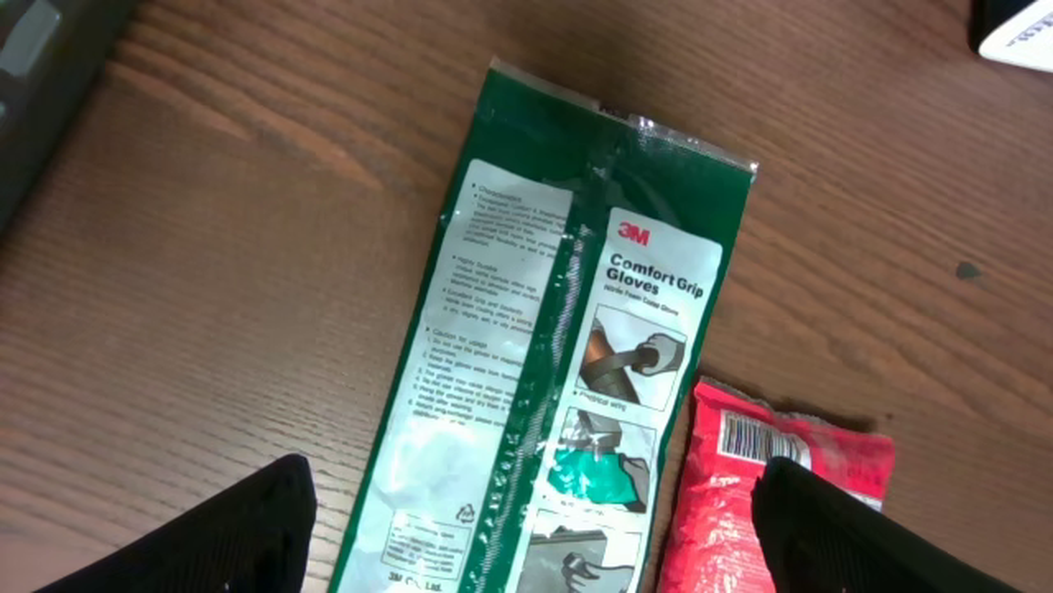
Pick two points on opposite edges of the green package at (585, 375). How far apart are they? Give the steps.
True size ≈ 13.0 cm
Edge pixels: (411, 325), (680, 403)
Size in the image = √((680 − 411)² + (403 − 325)²) = 280 px
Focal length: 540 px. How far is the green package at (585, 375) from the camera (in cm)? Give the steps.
Distance from the camera = focal length × true size / size in the image = 540 × 13.0 / 280 = 25.1 cm
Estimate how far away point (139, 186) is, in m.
0.23
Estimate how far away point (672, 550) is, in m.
0.25
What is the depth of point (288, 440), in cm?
23.2
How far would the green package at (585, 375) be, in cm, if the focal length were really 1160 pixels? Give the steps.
Distance from the camera = focal length × true size / size in the image = 1160 × 13.0 / 280 = 53.9 cm
